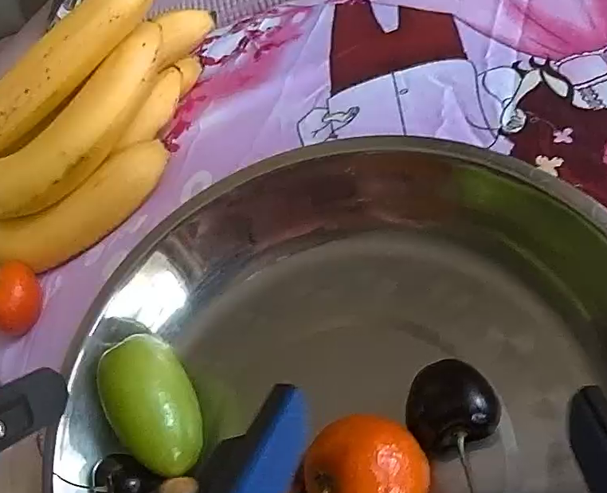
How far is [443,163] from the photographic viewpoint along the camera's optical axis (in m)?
0.171

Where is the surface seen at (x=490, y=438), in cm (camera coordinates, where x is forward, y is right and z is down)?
(14.1, 5.8, 6.3)

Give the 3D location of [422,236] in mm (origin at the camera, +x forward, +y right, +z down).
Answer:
(186, 46, -4)

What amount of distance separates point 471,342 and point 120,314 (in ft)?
0.462

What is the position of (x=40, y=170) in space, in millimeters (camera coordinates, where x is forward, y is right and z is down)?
(244, -150, -42)

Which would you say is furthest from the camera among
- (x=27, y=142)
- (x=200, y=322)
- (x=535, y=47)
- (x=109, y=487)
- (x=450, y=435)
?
(x=27, y=142)

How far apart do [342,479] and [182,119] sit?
0.254 metres

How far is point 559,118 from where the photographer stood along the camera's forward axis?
19.9cm

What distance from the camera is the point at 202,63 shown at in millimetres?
349

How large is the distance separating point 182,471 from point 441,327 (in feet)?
0.356

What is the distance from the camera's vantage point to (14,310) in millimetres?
242

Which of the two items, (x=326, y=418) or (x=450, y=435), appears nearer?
(x=450, y=435)

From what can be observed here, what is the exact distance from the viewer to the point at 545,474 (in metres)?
0.127

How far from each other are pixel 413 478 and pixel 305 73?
0.240 meters

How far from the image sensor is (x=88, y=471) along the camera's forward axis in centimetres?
16.9

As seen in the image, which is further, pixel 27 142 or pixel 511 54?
pixel 27 142

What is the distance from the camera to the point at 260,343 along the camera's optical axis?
7.63 inches

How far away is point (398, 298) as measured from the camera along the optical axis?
18.2cm

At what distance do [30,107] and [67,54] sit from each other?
36 millimetres

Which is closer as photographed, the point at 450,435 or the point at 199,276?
the point at 450,435

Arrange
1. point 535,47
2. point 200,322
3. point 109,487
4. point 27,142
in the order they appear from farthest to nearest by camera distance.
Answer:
point 27,142 > point 535,47 > point 200,322 > point 109,487

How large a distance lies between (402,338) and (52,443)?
147 mm

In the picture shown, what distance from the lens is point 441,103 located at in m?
0.234
